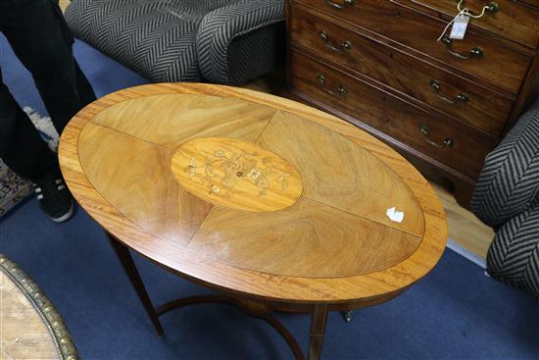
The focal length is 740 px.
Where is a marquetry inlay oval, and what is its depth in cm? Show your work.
Pixel: (236, 174)
Edge pixels: (172, 158), (302, 190)
Size in pixels = √((302 - 172)² + (190 - 158)²) = 134 px
True size ≈ 32.2 cm
Depth = focal length × true size / size in pixels = 740 × 32.2 / 134 = 177.8 cm
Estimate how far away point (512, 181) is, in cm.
186.1
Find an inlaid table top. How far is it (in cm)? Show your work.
Pixel: (254, 192)
Edge pixels: (63, 139), (442, 245)
Size in pixels = √((442 - 63)² + (245 - 139)²) = 394 px
True size ≈ 92.9 cm
Depth = focal length × true size / size in pixels = 740 × 92.9 / 394 = 174.5 cm
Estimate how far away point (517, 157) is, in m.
1.870
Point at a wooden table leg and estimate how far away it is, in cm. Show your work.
Pixel: (135, 280)
Edge pixels: (107, 232), (162, 333)
Size in pixels = √((162 - 107)² + (333 - 232)²) = 115 px
True size ≈ 29.5 cm
Depth = focal length × true size / size in pixels = 740 × 29.5 / 115 = 189.8 cm
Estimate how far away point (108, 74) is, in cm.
314.3
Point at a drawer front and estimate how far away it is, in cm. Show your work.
Pixel: (402, 73)
Edge pixels: (290, 22), (506, 120)
Size in pixels = √((506 - 290)² + (120 - 22)²) = 237 px
True size ≈ 75.6 cm
Depth = focal length × true size / size in pixels = 740 × 75.6 / 237 = 236.1 cm
